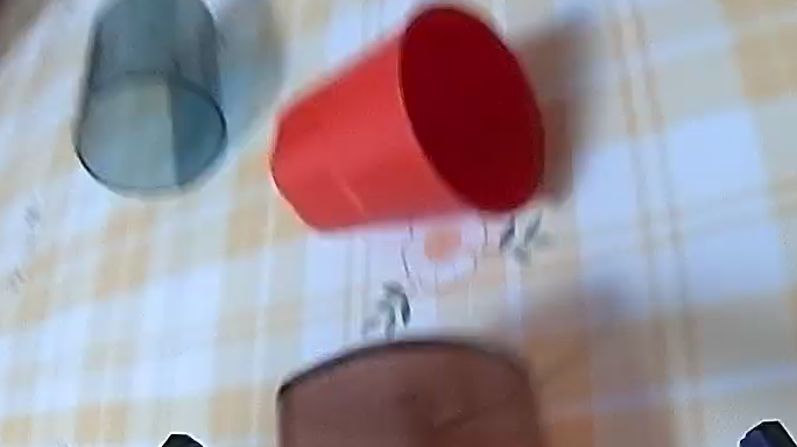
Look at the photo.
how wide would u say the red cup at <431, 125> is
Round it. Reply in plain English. From the image, the width of the red cup at <431, 125> is estimated at 0.05 meters.
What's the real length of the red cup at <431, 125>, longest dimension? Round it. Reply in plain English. Taking its longest dimension, the red cup at <431, 125> measures about 0.08 meters.
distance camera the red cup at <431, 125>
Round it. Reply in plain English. The z-distance from the camera to the red cup at <431, 125> is 0.19 meters.
